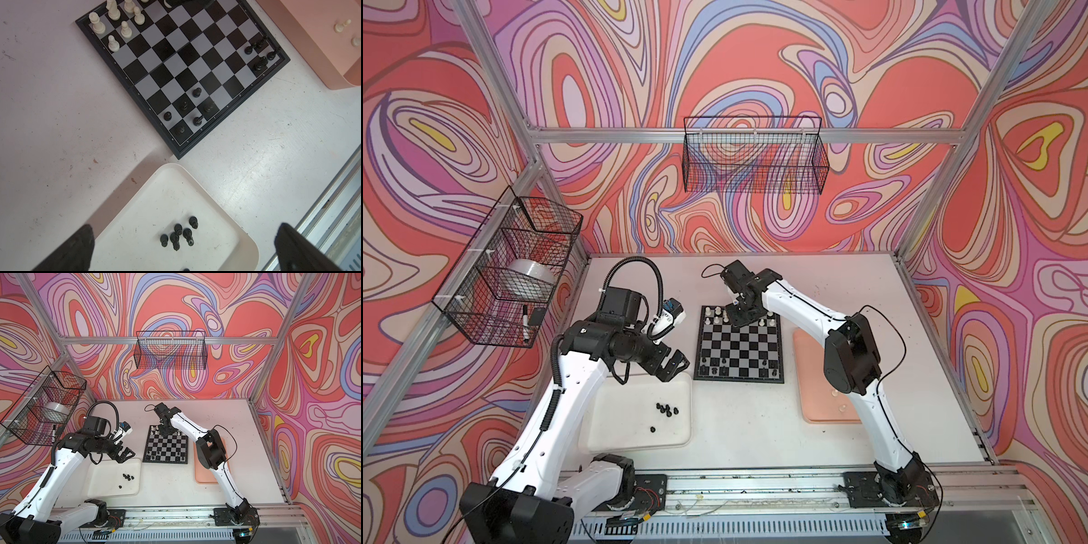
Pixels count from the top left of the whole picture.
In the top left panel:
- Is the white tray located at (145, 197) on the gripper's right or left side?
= left
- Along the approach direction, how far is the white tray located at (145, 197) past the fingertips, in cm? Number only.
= 14.9
